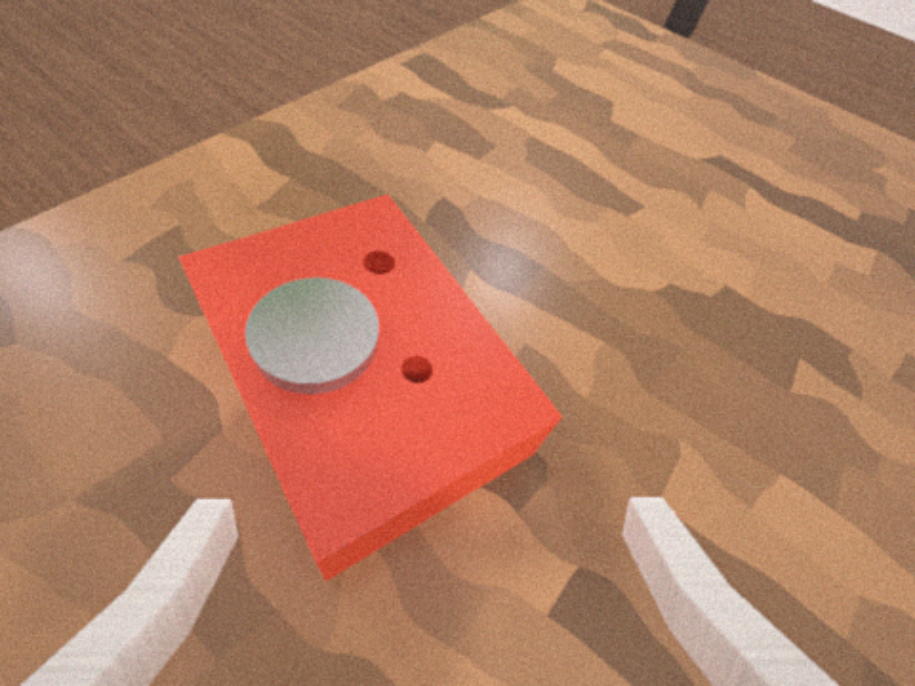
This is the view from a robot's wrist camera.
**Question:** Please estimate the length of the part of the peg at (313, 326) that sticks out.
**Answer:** approximately 8 mm

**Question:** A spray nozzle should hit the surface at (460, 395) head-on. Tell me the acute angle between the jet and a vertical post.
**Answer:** approximately 0°

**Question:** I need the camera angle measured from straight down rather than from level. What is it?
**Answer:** approximately 35°

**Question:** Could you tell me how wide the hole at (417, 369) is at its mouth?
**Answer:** approximately 12 mm

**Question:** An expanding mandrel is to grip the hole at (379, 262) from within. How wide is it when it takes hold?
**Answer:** approximately 14 mm

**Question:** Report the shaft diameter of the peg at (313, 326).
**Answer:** approximately 47 mm

